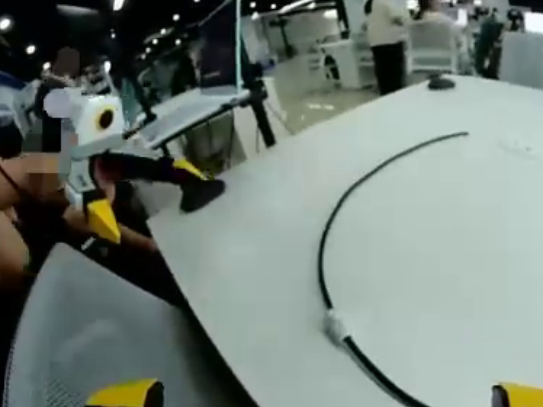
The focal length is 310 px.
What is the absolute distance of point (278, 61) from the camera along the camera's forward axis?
17.510ft

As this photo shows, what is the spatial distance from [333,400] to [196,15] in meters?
5.75

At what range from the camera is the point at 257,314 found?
311 mm

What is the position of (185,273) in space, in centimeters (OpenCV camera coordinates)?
(-12.4, 9.6, 41.6)

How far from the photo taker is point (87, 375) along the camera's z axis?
19.2 centimetres

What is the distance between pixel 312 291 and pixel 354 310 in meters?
0.06

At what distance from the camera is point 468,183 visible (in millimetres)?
388

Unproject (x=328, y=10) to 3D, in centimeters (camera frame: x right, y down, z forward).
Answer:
(93.0, -369.1, 493.9)

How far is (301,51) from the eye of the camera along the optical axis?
5.26 metres

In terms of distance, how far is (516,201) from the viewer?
320mm

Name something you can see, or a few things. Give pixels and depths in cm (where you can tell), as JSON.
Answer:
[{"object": "mesh chair seat", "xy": [98, 371]}, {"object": "cable", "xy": [418, 401]}, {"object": "gland", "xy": [336, 326], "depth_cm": 25.8}]

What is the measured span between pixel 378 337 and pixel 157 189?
1.79 metres

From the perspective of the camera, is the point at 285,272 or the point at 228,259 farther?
the point at 228,259

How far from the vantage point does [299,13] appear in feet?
16.39

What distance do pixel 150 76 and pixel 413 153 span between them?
522.5 cm

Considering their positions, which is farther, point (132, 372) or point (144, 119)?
point (144, 119)

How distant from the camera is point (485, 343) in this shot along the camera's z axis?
0.629 feet

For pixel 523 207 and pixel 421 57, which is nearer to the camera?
pixel 523 207
